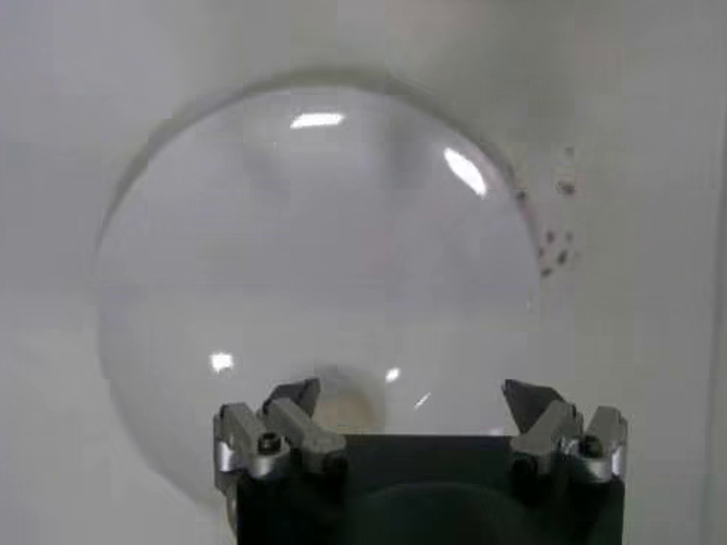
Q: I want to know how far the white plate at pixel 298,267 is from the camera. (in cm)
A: Close to 36 cm.
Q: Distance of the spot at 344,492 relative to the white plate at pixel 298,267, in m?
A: Somewhere around 0.24 m.
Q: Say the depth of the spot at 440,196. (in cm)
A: Depth: 36 cm.
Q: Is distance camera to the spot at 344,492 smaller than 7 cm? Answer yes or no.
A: no
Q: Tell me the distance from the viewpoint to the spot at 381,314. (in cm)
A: Its depth is about 37 cm.
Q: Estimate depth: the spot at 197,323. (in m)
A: Roughly 0.35 m from the viewpoint.
